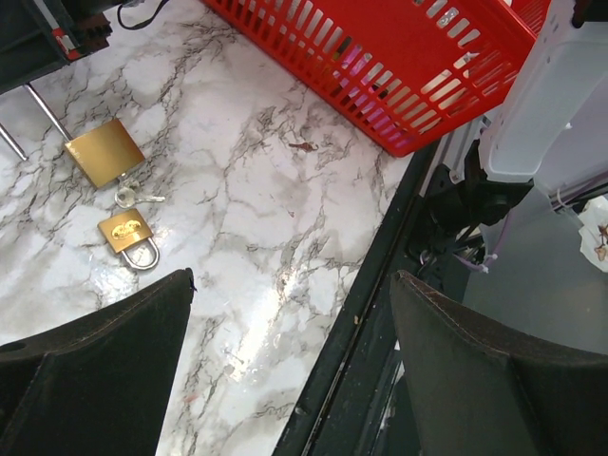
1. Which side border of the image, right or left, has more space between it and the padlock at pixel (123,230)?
right
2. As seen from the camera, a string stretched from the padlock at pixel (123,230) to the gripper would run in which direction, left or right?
right
